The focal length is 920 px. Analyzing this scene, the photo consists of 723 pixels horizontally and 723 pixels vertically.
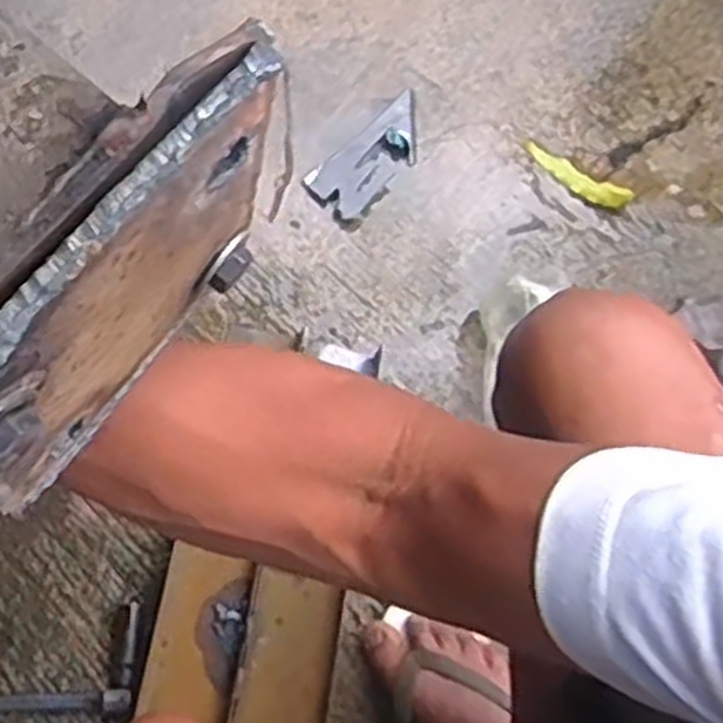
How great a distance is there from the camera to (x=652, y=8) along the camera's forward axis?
112.6cm

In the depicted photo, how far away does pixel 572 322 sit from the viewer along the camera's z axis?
0.520 m

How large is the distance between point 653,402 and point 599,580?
0.235 meters

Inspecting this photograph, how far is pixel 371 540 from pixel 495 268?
0.646 meters

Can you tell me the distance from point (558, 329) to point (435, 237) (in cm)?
48.0

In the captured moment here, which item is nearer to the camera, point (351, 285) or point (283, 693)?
point (283, 693)

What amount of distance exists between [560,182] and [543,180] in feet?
0.059

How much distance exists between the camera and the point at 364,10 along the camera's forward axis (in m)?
1.095

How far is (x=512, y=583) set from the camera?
0.321 metres

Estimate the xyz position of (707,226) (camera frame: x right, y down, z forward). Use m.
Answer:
(0.357, -0.147, 1.015)

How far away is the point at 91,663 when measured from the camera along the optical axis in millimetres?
780

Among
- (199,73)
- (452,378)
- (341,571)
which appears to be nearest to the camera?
(199,73)

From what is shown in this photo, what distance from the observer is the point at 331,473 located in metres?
0.358

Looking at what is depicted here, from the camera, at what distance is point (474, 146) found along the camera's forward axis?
102.6cm

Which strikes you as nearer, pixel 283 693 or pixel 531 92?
pixel 283 693

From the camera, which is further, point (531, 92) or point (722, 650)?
point (531, 92)

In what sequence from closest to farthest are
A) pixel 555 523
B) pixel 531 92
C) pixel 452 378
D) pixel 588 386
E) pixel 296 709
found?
pixel 555 523
pixel 588 386
pixel 296 709
pixel 452 378
pixel 531 92

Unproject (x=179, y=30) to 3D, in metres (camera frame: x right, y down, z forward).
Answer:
(-0.216, -0.395, 1.045)

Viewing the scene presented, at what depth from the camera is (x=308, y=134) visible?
3.313ft

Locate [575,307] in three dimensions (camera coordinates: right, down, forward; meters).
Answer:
(0.115, -0.032, 0.525)

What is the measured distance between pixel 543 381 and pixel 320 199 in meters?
0.514

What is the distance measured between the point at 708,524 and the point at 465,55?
898 millimetres

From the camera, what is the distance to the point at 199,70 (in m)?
0.196
